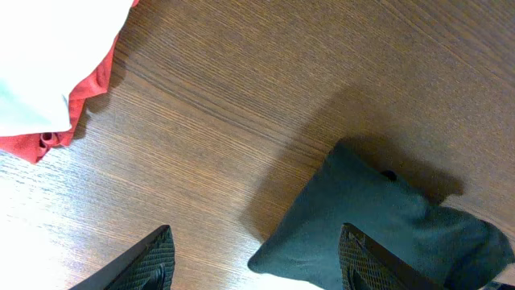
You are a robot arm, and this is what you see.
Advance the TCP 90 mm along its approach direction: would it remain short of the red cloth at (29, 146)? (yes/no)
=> yes
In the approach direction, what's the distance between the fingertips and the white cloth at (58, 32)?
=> 141 mm
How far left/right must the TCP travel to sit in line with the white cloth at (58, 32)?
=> 150 mm to the left
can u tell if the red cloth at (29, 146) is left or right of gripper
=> left
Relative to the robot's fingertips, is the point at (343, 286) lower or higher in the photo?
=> lower
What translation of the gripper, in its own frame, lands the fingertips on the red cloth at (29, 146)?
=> 202 mm to the left; 29 mm down; 134 mm forward
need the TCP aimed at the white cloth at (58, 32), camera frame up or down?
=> up
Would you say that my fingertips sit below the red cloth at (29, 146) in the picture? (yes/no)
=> yes
